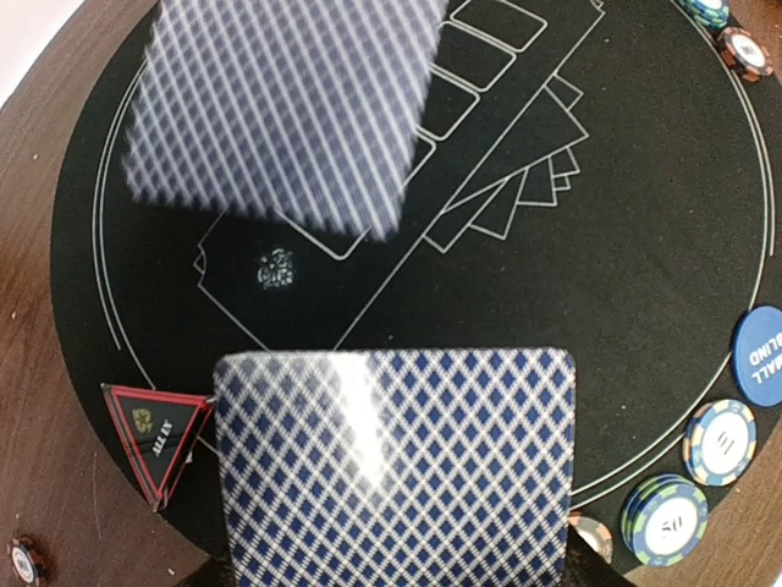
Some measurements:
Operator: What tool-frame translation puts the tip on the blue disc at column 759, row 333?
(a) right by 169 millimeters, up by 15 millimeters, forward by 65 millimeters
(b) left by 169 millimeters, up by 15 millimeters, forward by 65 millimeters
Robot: (a) right by 169 millimeters, up by 15 millimeters, forward by 65 millimeters
